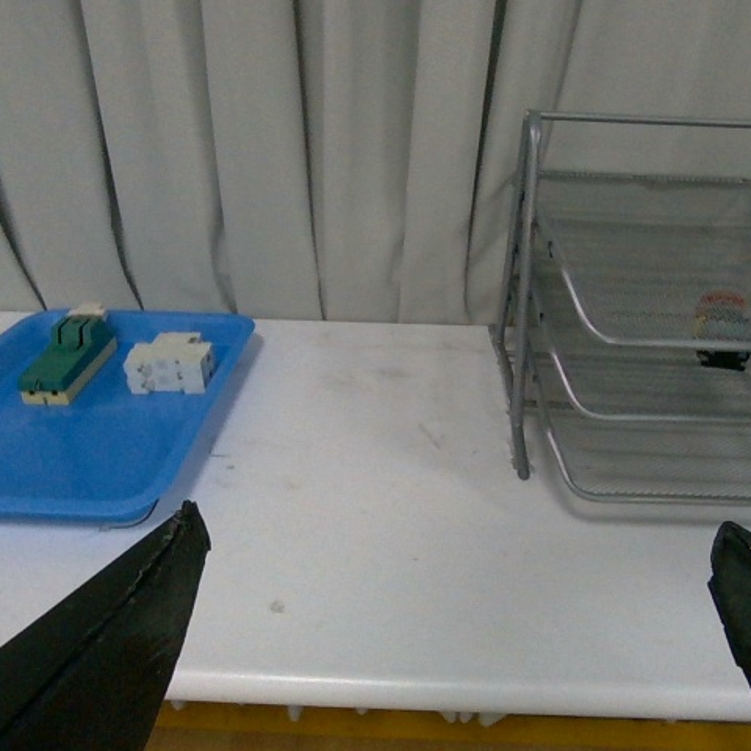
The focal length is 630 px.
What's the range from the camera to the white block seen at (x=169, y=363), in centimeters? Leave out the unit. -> 60.1
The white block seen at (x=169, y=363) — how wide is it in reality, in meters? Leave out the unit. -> 0.086
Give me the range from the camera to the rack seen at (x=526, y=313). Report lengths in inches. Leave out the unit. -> 20.8
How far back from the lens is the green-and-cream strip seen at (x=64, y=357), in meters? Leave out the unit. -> 0.622
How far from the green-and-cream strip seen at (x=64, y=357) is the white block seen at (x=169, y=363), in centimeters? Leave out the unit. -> 11.6
